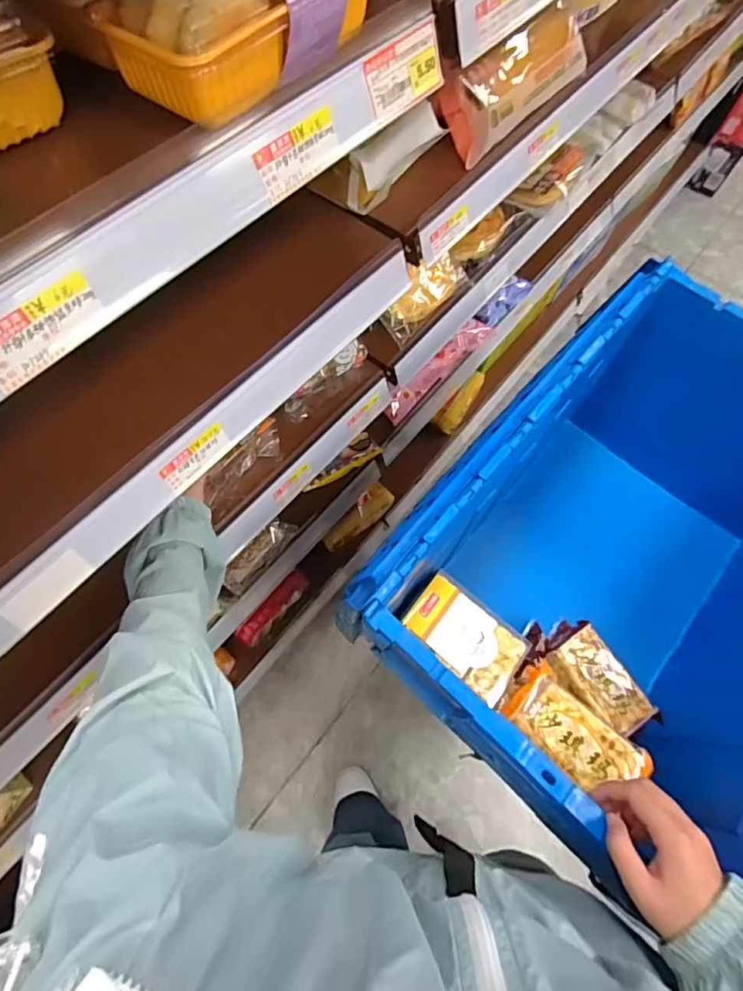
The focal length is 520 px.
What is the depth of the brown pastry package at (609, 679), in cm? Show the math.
Opposite edges: (555, 627), (637, 731)
Actual size ≈ 17.3 cm
Size in the image = √((637 - 555)² + (731 - 627)²) = 132 px
Depth = focal length · actual size / size in the image = 520 · 17.3 / 132 = 68.2 cm
